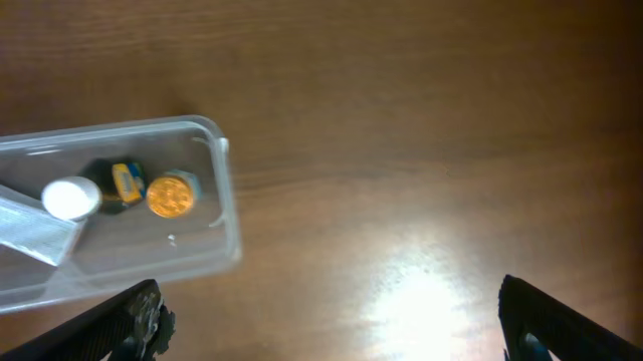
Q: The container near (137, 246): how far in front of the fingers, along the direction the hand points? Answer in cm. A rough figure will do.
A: 22 centimeters
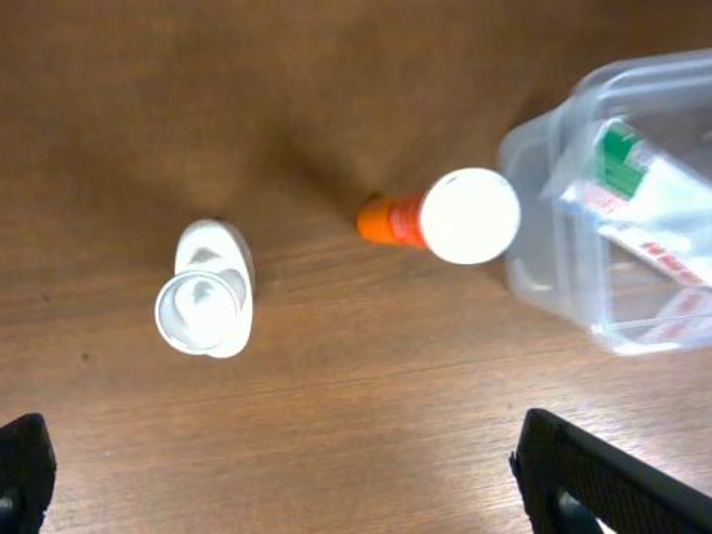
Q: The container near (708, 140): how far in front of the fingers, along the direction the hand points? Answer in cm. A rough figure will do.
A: 25 centimeters
